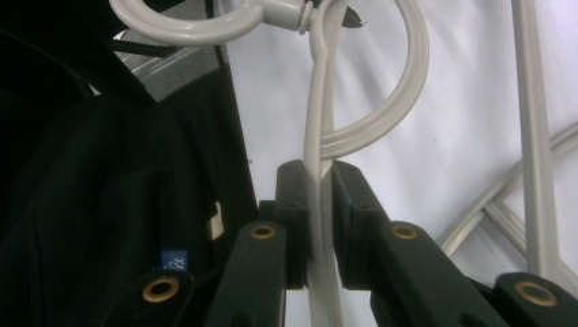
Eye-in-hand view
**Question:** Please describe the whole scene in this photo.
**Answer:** Dark gripper fingers with brass-coloured rings are closed around a pale plastic piece that has curved, loop-like parts. Beneath it is a white surface, with more pale rods or tubes on the right. Dark fabric with a small blue label fills much of the left side.

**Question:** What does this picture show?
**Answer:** It shows a dark gripper holding a pale, curved plastic object over a white surface, next to some dark fabric.

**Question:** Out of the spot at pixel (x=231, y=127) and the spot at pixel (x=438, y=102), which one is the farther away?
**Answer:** the spot at pixel (x=231, y=127)

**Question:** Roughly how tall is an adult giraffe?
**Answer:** An adult giraffe is usually about 4.5 to 5.5 metres tall.

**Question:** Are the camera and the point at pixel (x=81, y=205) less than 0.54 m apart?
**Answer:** yes

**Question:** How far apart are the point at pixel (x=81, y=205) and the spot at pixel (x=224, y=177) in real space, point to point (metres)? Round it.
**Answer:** 0.11 m

